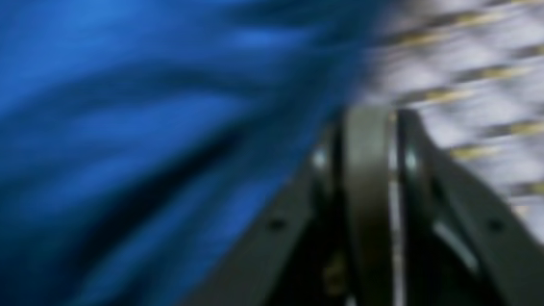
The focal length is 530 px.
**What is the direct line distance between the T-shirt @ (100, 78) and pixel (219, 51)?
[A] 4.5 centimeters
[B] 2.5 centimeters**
A

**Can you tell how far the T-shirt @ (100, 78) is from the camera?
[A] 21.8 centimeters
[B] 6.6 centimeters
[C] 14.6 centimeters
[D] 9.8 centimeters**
A

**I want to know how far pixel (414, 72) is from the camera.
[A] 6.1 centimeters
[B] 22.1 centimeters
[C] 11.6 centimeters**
B

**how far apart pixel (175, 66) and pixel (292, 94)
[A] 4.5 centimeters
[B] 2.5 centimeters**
A

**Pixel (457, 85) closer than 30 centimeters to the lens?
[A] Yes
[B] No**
A

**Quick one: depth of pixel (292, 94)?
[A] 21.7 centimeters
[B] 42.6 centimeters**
A

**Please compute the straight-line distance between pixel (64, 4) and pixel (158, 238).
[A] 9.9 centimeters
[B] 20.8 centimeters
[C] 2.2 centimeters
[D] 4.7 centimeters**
A

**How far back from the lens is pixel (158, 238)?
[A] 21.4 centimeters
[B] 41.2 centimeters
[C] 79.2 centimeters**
A

